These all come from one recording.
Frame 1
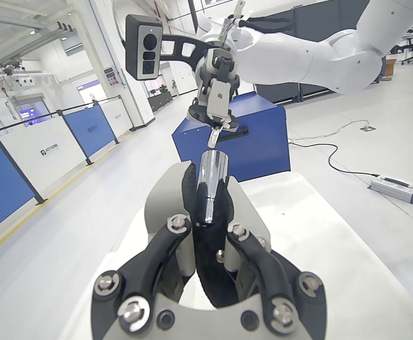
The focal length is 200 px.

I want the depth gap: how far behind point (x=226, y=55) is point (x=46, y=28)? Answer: 15.6 feet more distance.
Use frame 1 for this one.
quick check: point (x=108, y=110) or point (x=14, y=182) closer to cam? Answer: Point (x=14, y=182), by the look of it.
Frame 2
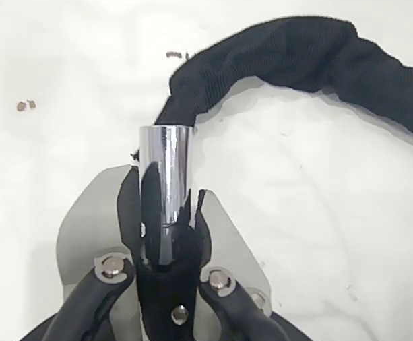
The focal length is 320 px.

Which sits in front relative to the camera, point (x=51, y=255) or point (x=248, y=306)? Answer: It's point (x=248, y=306).
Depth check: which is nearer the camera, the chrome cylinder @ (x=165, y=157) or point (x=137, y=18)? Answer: The chrome cylinder @ (x=165, y=157).
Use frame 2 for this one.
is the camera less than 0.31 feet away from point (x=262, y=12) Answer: Nope
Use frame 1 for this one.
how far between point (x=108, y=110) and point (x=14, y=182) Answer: About 11.1 feet apart.
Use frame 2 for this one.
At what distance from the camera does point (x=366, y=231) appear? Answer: The camera is 0.5 feet from point (x=366, y=231).
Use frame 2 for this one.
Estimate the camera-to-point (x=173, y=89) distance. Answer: 0.5 feet.
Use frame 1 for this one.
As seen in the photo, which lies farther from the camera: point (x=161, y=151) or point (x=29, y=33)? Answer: Probably point (x=29, y=33).
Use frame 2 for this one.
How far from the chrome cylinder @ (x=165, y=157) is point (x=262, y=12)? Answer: Best guess: 0.4 feet.
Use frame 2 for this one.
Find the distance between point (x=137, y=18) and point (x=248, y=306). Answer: About 0.5 feet, straight-line.
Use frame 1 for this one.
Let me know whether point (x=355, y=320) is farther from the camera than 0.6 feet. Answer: Yep
